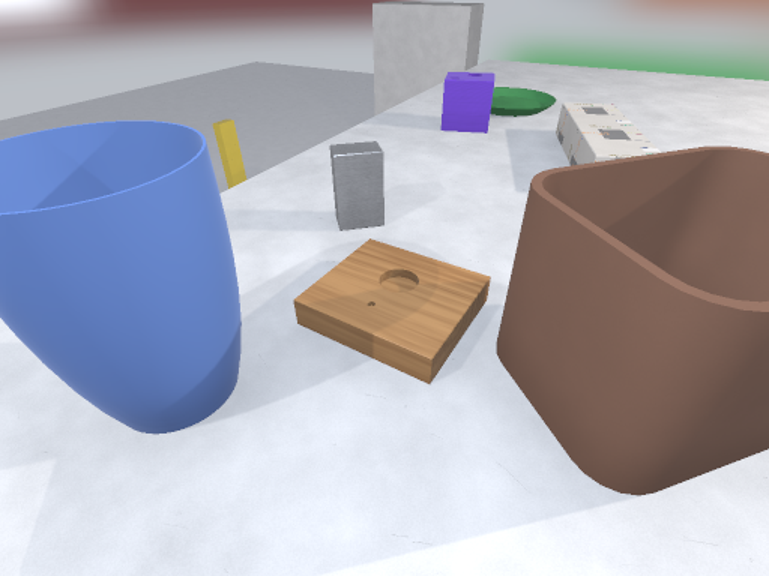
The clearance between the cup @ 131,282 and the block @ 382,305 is 3.9 cm.
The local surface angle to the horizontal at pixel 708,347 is 90°.
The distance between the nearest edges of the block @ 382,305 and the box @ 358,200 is 5.3 cm.
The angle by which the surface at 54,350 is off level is 85°.
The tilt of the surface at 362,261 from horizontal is 0°.
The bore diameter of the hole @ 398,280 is 2.7 cm.
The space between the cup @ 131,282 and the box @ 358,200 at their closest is 14.4 cm.
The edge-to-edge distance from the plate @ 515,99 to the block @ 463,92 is 2.3 cm.
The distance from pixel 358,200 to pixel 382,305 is 13.6 cm.
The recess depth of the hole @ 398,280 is 0.7 cm.
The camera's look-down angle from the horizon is 37°.
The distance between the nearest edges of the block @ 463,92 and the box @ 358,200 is 27.0 cm.
